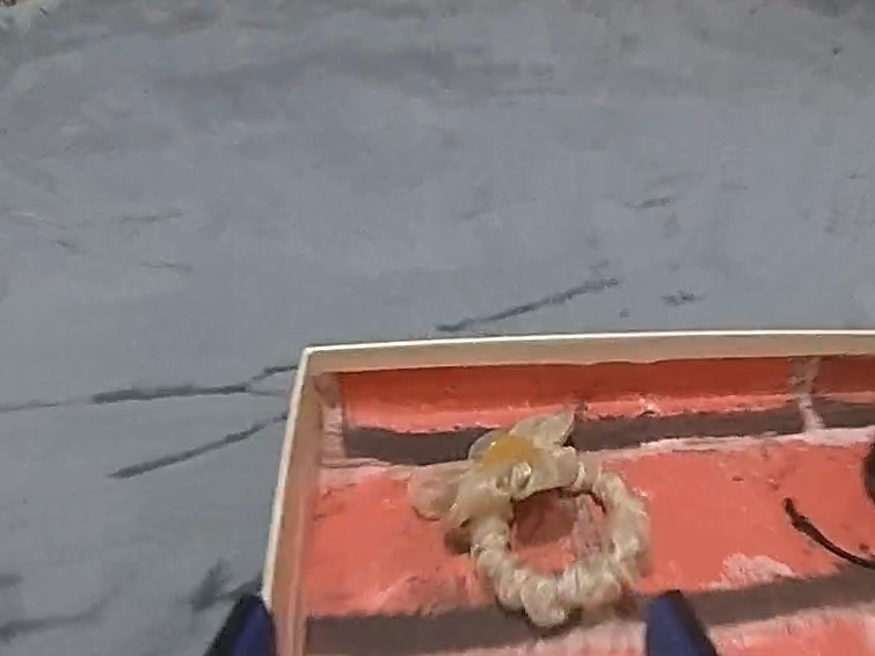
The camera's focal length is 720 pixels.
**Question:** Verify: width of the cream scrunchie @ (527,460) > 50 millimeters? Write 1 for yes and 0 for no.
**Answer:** 1

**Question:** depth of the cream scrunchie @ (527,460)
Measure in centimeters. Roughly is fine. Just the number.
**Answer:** 24

